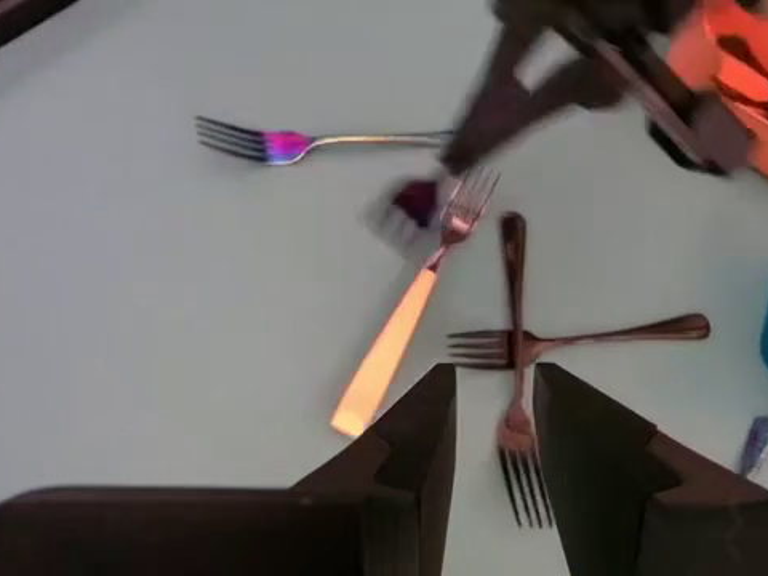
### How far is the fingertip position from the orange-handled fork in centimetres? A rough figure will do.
20 cm

